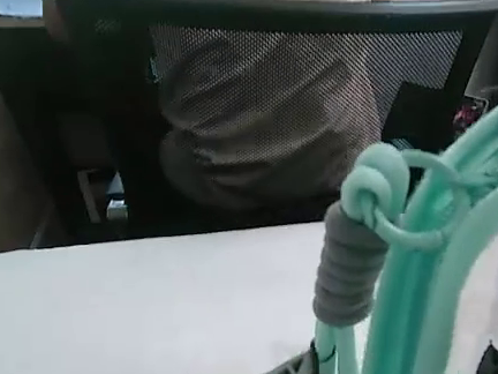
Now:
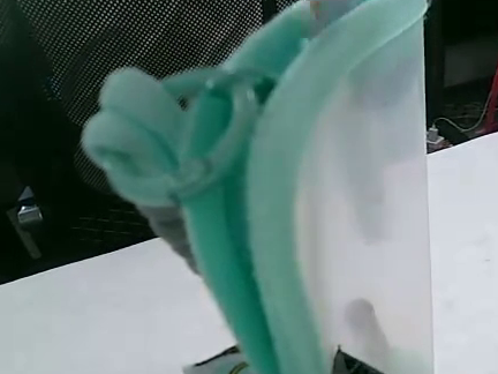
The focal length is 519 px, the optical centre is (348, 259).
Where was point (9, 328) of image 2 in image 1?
[107, 282]
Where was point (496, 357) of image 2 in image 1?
out of view
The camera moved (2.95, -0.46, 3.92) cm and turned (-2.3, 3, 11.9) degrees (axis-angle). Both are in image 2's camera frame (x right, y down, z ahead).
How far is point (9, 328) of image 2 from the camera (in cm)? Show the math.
Match in image 1: (107, 282)
Lens distortion: small
Corrected for the turn = (107, 282) rotated by (2.3, -3, -11.9) degrees = (82, 315)
Shift in x = 82 - 9 = 73 px
Pixels from centre = 82 - 348 = -266 px
Depth = (focal length * move right - pixels from centre * move ahead) / shift = (519 * 2.95 - (-266) * 3.92) / 73 = (1531.05 - (-1042.72)) / 73 = 2573.77 / 73 = 35.3 cm
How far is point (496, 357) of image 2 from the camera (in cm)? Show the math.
Match in image 1: out of view, so can't triangulate
Depth: about 29.9 cm
